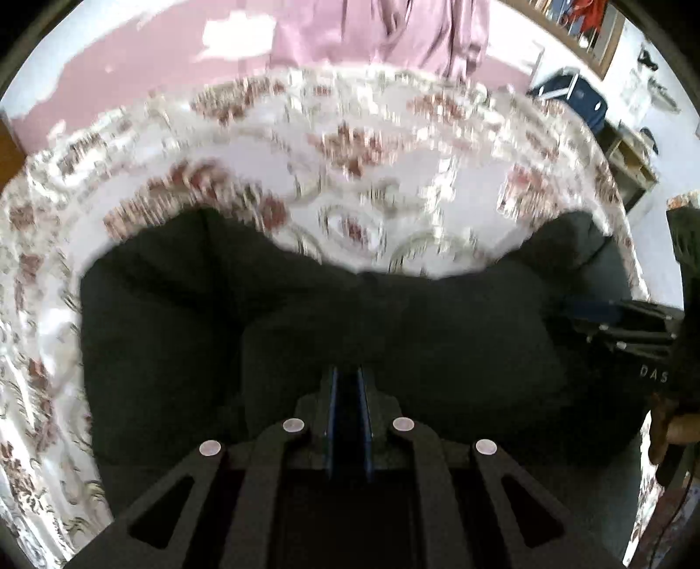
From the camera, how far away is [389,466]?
0.213ft

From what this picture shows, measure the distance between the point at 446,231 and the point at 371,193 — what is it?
0.11 meters

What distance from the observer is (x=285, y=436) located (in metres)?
0.07

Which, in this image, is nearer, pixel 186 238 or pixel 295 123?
pixel 186 238

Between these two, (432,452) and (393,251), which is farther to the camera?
(393,251)

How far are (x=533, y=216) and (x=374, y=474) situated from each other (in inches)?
12.90

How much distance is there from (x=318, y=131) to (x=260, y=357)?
0.41 m

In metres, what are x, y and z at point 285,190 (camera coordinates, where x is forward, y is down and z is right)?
(0.253, -0.117, -0.062)

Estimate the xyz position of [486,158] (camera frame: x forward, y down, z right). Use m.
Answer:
(0.320, -0.220, 0.211)

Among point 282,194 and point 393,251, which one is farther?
point 393,251

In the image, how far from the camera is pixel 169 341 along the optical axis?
0.12m

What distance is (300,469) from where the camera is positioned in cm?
6.4

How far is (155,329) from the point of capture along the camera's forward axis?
0.12m

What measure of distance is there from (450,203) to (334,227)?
0.14m

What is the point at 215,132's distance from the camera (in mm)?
364

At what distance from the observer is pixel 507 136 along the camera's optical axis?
50.6 cm

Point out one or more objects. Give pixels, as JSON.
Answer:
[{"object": "large black garment", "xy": [394, 333]}, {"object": "wooden shelf", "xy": [629, 162]}, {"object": "dark blue bag", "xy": [572, 96]}, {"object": "pink curtain", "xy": [380, 35]}]

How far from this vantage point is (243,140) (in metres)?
0.28
